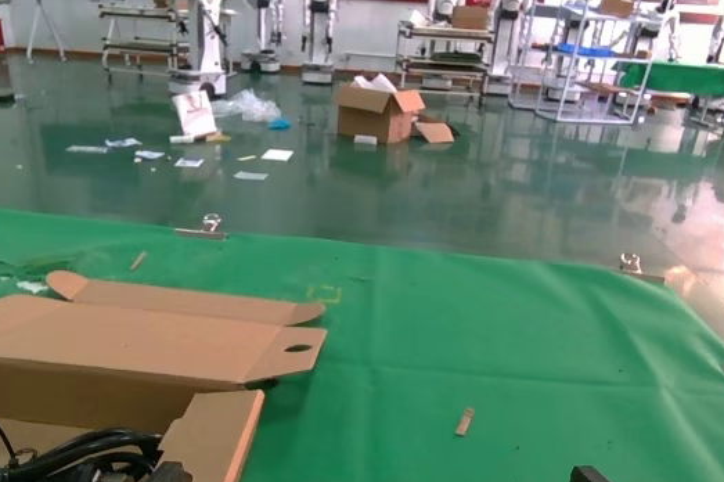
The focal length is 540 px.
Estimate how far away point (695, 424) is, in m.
0.456
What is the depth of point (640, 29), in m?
4.729
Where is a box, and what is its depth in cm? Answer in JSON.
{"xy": [377, 114], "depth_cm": 404.0}
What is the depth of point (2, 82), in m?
4.930
